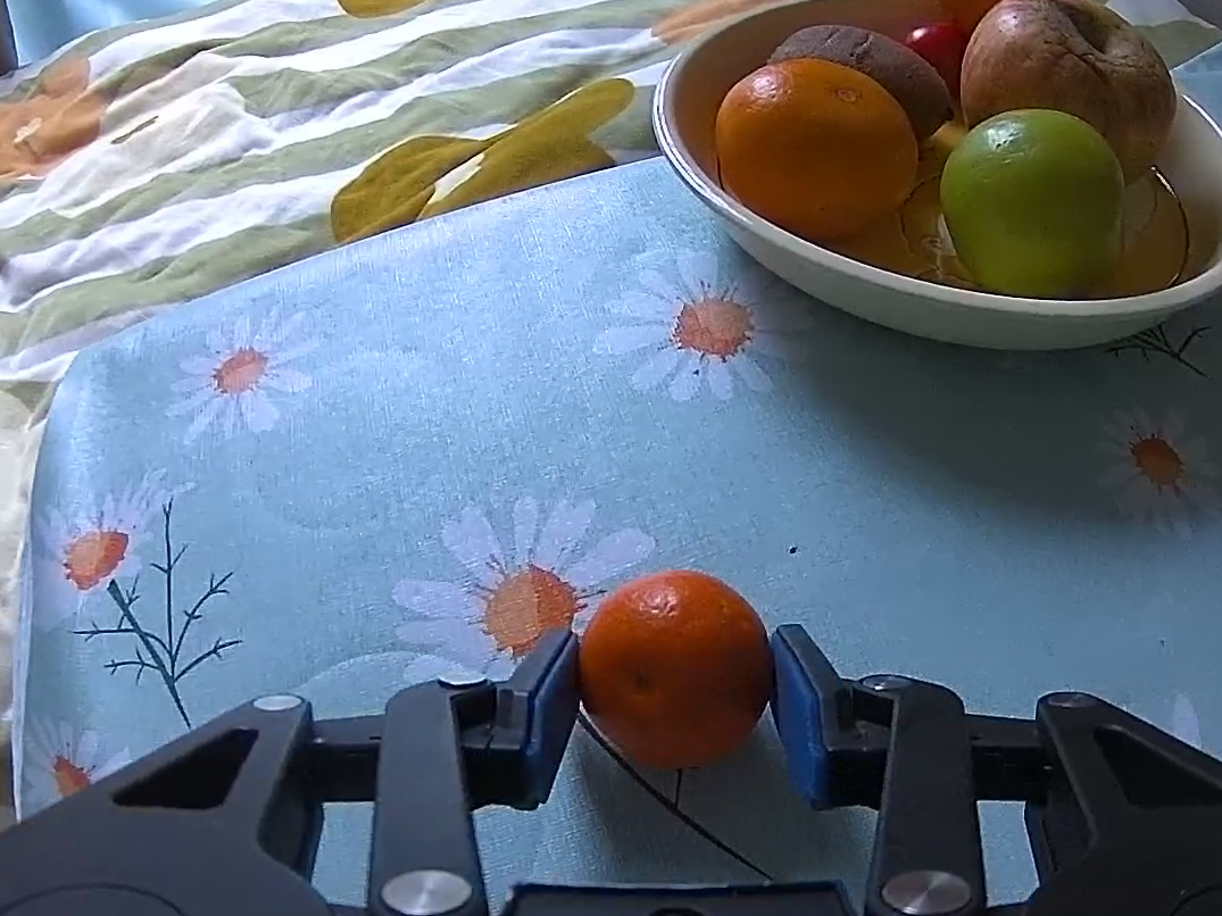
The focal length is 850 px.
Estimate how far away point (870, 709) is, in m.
0.107
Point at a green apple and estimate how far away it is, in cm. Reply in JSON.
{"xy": [1033, 184], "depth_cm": 19.2}
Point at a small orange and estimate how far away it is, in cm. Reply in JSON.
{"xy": [674, 666], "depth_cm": 13.6}
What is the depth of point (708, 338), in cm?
23.3
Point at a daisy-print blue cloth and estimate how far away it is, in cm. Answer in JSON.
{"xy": [346, 476], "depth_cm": 21.1}
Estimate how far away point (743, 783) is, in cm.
15.8
